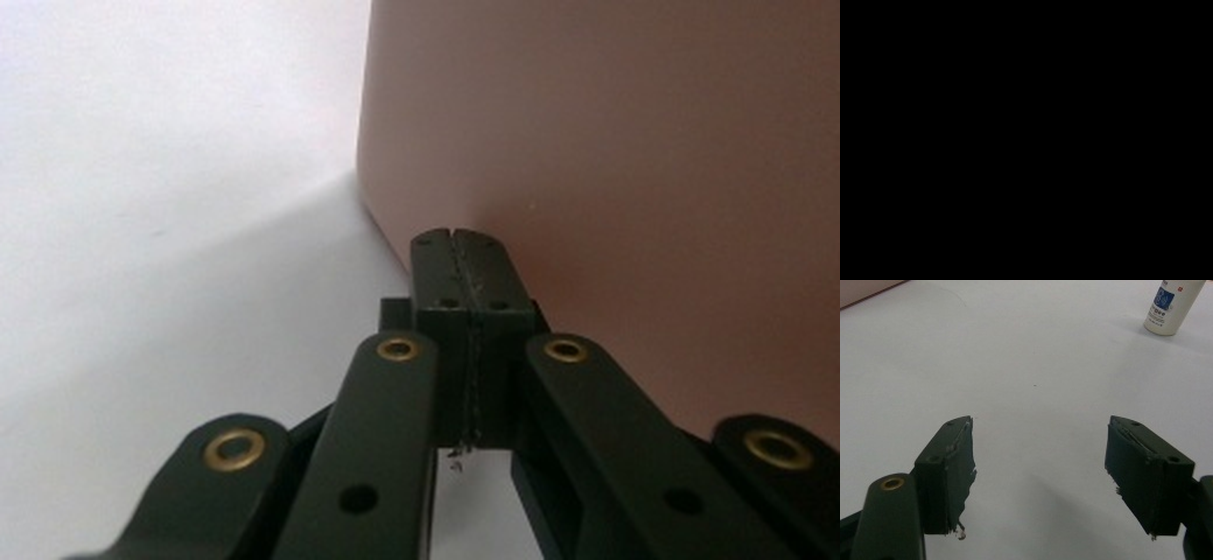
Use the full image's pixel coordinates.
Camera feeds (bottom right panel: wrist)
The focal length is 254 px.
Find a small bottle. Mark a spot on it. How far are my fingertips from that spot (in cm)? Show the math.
Where the fingertips would meet: pixel (1037, 434), depth ≈ 11.2 cm
Small bottle: pixel (1172, 306), depth ≈ 21.5 cm
Forward = object depth - fingertip depth = 21.5 - 11.2 = 10.3 cm
Right of the fingertips ≈ 12.4 cm
Down from the fingertips ≈ -10.4 cm
Total distance = √(forward² + right² + down²) = √(10.3² + 12.4² + (-10.4)²) = 19.2 cm
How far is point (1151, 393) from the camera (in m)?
0.186
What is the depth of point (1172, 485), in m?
0.068
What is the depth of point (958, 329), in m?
0.231
